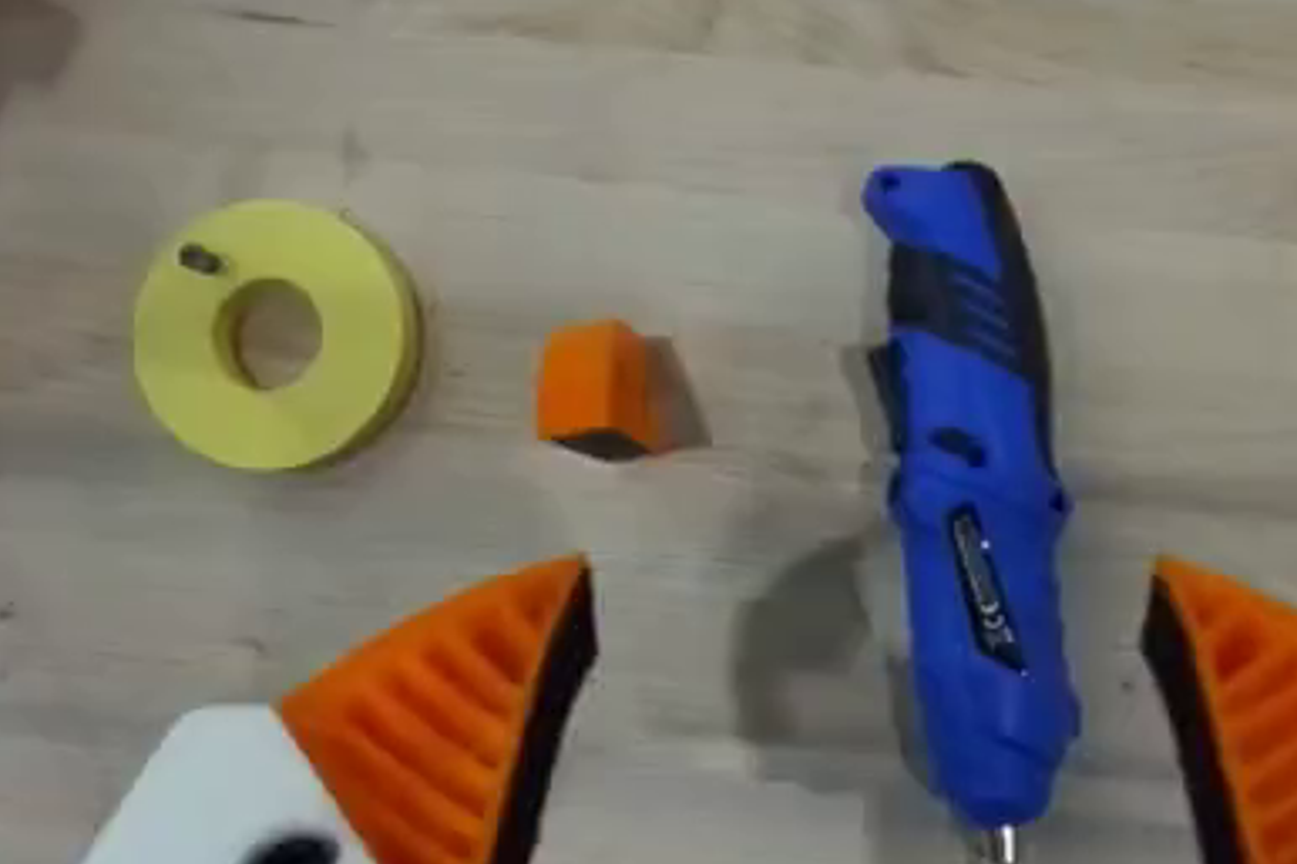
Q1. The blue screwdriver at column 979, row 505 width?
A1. Approximately 5.2 cm

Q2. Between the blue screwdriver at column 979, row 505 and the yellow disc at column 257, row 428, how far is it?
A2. Approximately 23.6 cm

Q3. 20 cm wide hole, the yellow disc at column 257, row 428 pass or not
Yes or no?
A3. Yes

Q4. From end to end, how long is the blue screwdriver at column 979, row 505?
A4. Approximately 20.3 cm

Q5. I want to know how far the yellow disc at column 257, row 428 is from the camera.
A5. Approximately 40.2 cm

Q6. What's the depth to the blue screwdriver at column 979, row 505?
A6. Approximately 37.0 cm

